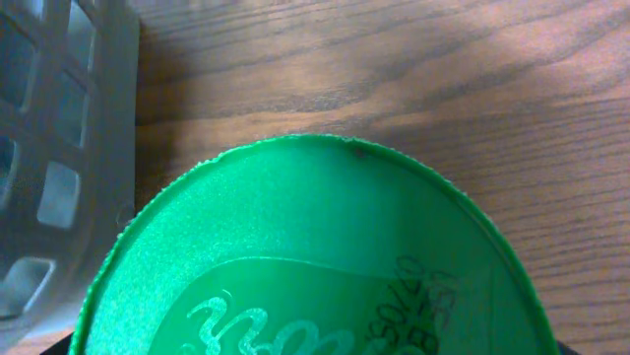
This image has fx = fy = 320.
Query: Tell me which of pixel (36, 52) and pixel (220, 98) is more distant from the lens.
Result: pixel (220, 98)
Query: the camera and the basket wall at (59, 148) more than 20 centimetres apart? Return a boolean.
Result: false
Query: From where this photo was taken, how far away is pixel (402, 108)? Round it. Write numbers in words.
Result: fifteen centimetres
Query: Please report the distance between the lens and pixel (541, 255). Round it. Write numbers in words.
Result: twelve centimetres
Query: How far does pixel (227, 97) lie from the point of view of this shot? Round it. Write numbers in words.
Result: seventeen centimetres
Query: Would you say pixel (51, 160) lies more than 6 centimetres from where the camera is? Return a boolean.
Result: true
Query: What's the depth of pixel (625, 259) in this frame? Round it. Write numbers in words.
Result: eleven centimetres
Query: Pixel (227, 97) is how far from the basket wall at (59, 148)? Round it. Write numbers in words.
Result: eight centimetres
